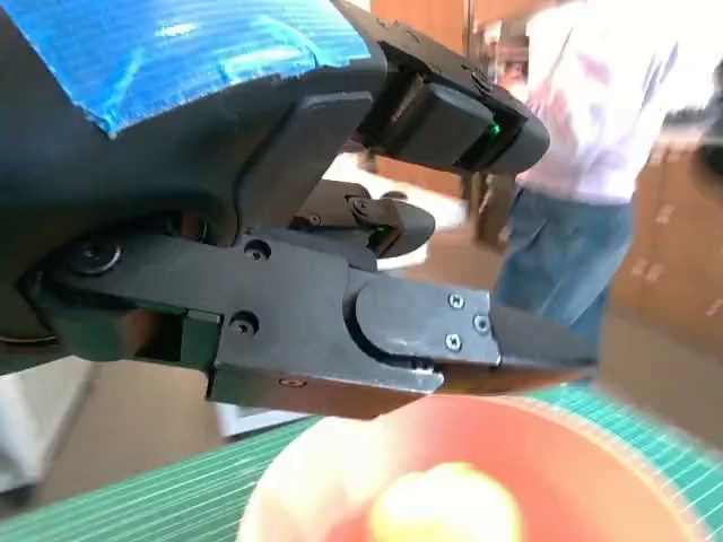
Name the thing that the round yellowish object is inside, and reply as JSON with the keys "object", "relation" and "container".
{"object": "round yellowish object", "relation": "in", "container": "bowl"}
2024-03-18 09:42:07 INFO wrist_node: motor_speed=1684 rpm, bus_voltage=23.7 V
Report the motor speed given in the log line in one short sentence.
The motor speed is 1684 rpm.
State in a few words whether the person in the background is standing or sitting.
Standing
Work out whether the surface at (x=44, y=78) or the surface at (x=545, y=459) is the more distant one.
surface at (x=545, y=459)
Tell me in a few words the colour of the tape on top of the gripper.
Bright blue
